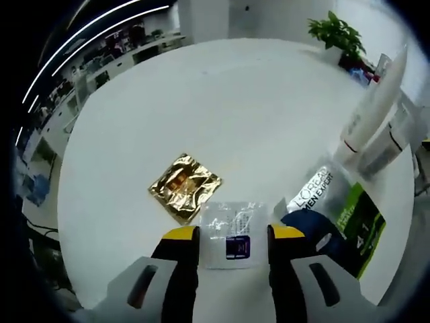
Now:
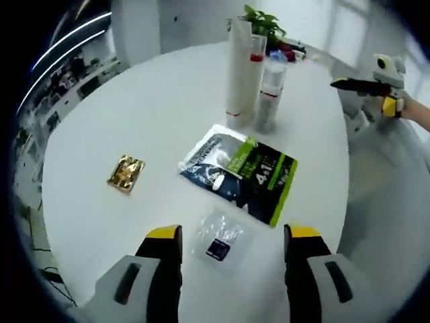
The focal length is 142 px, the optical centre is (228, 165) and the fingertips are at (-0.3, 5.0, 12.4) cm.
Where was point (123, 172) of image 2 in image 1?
[181, 184]
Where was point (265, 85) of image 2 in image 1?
[399, 133]
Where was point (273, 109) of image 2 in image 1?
[390, 160]
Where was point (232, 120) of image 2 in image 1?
[347, 154]
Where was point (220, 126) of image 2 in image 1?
[328, 155]
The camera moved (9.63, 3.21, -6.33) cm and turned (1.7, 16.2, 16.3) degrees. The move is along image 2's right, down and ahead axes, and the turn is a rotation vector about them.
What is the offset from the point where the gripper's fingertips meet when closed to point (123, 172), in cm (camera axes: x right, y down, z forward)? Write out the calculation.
Same point in image 1: (181, 184)
Lens distortion: large, but it mostly cancels out here
With the camera's turn undone = (181, 184) rotated by (-1.7, -16.2, -16.3) degrees = (140, 212)
Shift in y = 212 - 172 = 40 px
Pixels from centre = 212 - 165 = 47 px
Depth = (focal length · move down - pixels from centre · move ahead) / shift = (142 · 3.21 - 47 · (-6.33)) / 40 = (455.82 - (-297.51)) / 40 = 753.33 / 40 = 18.8 cm
Right of the camera ≈ -17.5 cm
Down from the camera ≈ 1.1 cm
Offset = (right, down, depth) - fingertips = (-17.5, 1.1, 18.8) - (-0.3, 5.0, 12.4) = (-17.2, -3.9, 6.4) cm
Between the fingers? no
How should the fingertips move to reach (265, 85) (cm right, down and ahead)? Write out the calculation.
Same point in image 1: (399, 133)
Lens distortion: too large to triangulate
Depth ≈ 17.8 cm
Right of the camera ≈ 5.4 cm
Down from the camera ≈ -11.7 cm
Offset = (right, down, depth) - fingertips = (5.4, -11.7, 17.8) - (-0.3, 5.0, 12.4) = (5.7, -16.7, 5.4) cm
Between the fingers? no
